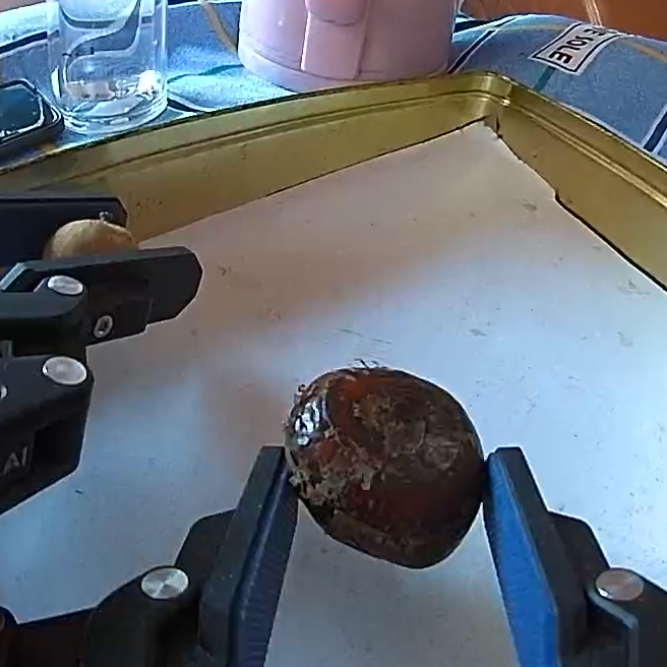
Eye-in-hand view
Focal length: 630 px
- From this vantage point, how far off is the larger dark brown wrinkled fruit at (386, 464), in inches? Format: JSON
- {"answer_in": 4.2}
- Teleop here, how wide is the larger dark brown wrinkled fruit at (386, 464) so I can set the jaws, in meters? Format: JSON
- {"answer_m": 0.039}
